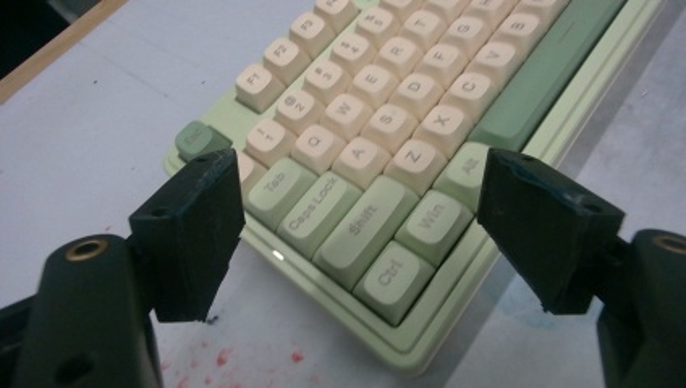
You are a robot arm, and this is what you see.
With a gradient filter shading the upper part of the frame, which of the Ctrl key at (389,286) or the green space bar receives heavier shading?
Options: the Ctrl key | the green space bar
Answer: the green space bar
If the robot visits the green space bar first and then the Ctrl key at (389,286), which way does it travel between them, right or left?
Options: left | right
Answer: left
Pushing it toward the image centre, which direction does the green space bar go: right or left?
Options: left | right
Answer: left
